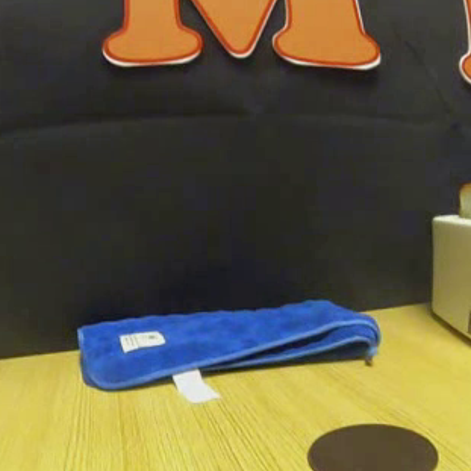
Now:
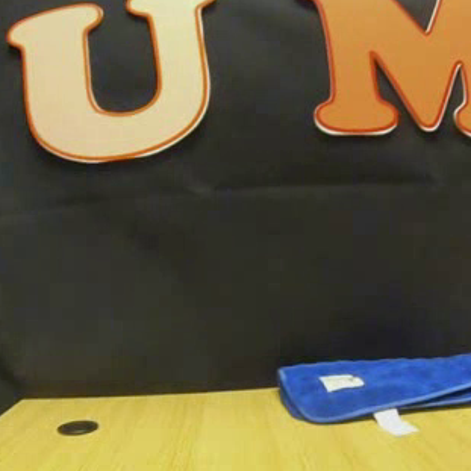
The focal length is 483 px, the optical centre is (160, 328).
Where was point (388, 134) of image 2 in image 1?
[190, 62]
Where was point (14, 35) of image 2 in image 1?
out of view
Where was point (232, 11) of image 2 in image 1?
out of view
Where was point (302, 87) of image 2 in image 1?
[95, 21]
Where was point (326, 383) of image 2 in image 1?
[124, 343]
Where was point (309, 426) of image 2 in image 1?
[100, 393]
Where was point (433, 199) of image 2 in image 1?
[245, 132]
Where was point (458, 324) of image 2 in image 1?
[283, 272]
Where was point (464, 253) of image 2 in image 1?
[285, 192]
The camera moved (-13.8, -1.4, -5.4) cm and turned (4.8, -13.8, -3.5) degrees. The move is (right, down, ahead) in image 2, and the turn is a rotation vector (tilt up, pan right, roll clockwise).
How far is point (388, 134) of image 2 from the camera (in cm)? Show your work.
In image 1: (190, 62)
Lens distortion: too large to triangulate
Depth ≈ 59.0 cm
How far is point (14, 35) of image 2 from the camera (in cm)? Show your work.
In image 1: out of view, so can't triangulate
Depth ≈ 61.9 cm
